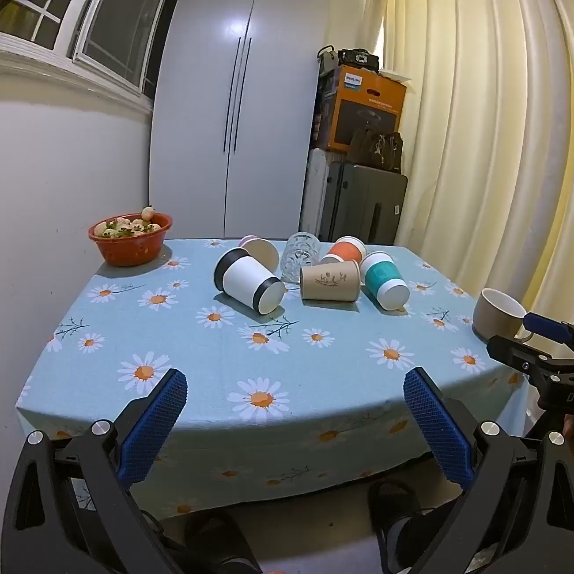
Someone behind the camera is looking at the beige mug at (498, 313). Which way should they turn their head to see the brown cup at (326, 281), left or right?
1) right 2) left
2)
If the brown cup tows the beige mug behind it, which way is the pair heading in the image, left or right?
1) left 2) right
1)
